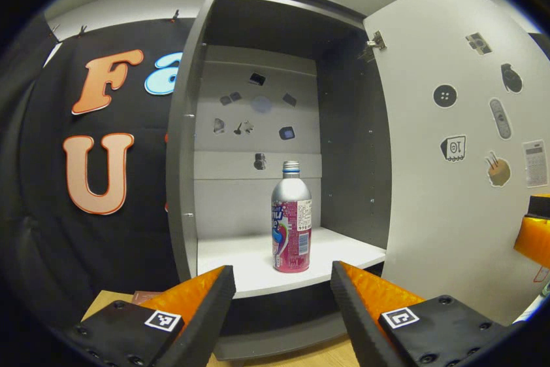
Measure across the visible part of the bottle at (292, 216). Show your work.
Physical span ~ 6.1 cm
Edges: (272, 216), (311, 216)
Span in pixels = 311 - 272 = 39 px
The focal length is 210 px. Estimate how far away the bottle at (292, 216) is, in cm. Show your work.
Depth = focal length * physical span / span in pixels = 210 * 6.1 / 39 = 32.8 cm
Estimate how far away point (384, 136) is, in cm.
38.4
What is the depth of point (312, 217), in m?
0.602
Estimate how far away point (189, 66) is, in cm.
20.3
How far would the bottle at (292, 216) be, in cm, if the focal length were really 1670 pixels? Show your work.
Depth = focal length * physical span / span in pixels = 1670 * 6.1 / 39 = 261.2 cm
